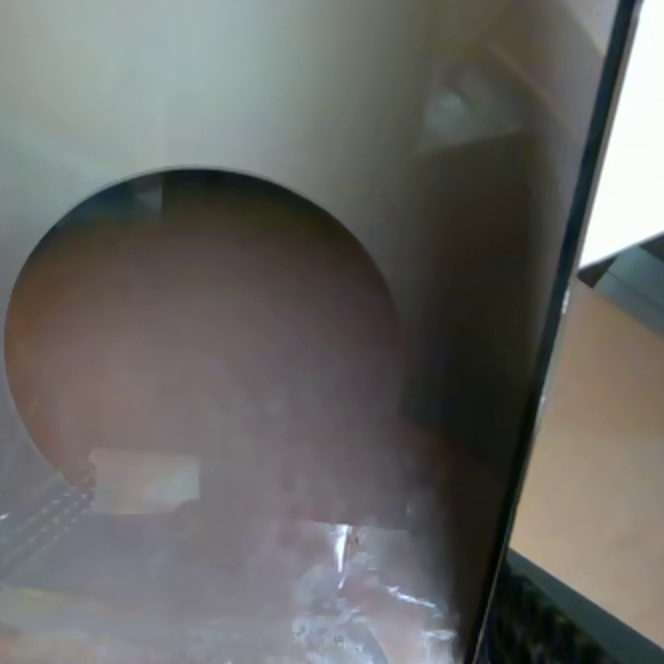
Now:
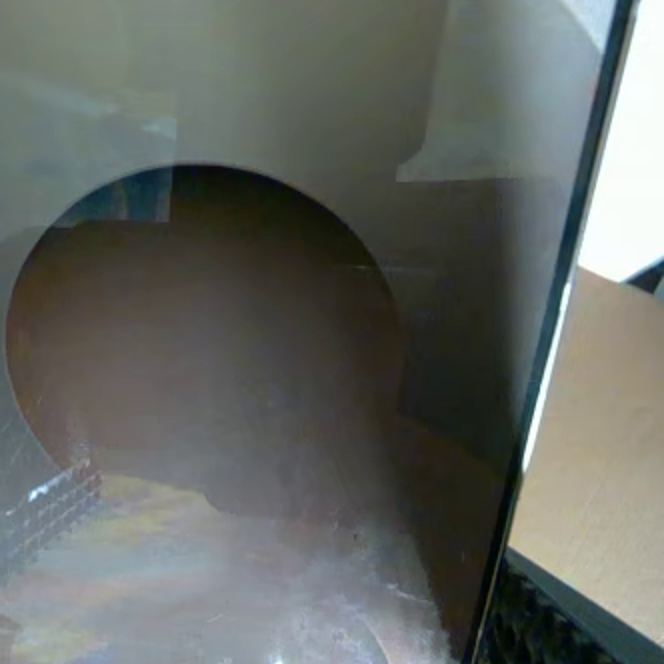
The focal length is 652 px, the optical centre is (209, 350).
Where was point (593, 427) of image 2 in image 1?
hidden
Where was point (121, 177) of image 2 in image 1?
moved
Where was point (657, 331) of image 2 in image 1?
[589, 321]
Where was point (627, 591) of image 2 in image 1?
[522, 537]
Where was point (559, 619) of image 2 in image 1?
on the gripper
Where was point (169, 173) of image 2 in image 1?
moved
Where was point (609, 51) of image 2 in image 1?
on the gripper
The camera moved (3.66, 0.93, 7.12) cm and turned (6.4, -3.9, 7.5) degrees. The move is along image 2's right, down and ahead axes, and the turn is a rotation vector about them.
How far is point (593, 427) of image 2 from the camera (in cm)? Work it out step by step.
Same point in image 1: hidden, so can't triangulate
Depth by eye ≈ 77.6 cm
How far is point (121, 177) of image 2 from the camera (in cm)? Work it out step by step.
Same point in image 1: it moved, so can't triangulate
Depth by eye ≈ 6.9 cm
